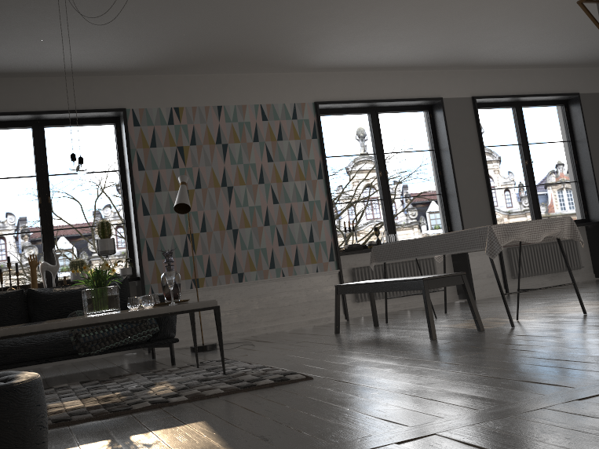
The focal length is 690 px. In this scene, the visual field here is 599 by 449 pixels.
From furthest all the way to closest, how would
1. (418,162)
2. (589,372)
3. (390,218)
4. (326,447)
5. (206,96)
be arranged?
(418,162), (390,218), (206,96), (589,372), (326,447)

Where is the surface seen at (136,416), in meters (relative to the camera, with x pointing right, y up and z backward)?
(-0.82, -0.97, -3.52)

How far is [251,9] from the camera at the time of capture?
20.2 feet

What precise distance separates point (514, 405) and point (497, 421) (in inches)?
9.9

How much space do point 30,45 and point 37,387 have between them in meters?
4.43

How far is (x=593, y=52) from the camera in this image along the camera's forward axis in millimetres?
9294

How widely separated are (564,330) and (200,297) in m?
3.94

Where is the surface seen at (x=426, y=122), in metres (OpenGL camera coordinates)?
(1.71, 1.39, -9.41)

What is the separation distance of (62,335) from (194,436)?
2.91 meters

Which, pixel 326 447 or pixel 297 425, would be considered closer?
pixel 326 447

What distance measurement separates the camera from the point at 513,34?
26.3 feet

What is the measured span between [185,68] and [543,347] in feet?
16.3

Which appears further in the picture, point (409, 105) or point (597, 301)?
point (409, 105)

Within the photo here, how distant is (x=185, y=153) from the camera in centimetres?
766

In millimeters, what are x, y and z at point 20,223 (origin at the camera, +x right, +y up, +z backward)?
(-14619, 55, -35718)

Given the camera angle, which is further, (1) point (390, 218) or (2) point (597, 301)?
(1) point (390, 218)

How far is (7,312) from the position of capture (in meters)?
5.74

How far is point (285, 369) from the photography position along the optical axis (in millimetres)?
4598

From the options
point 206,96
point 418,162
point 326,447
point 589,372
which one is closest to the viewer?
point 326,447

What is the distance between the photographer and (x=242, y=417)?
315cm

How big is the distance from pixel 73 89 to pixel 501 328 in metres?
4.90

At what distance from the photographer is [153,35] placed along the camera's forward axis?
6428mm

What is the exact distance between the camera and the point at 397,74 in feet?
29.1
